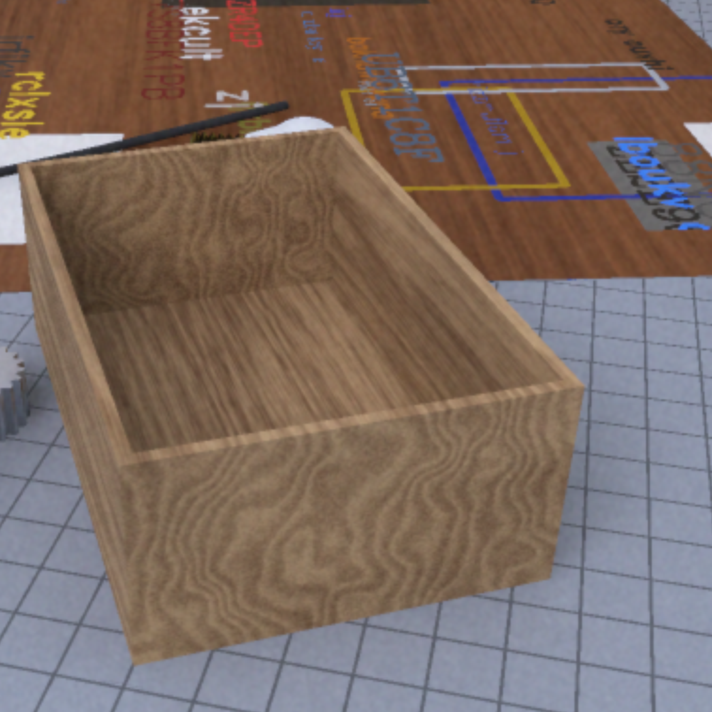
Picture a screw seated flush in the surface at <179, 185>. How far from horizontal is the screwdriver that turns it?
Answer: 0°
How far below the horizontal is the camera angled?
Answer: 32°
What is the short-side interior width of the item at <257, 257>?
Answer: 8.1 cm
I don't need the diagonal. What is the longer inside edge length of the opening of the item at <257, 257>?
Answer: 12.4 cm
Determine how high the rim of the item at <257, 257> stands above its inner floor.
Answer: 4.5 cm
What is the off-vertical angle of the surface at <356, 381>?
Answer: 90°
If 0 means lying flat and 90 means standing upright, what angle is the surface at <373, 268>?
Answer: 90°
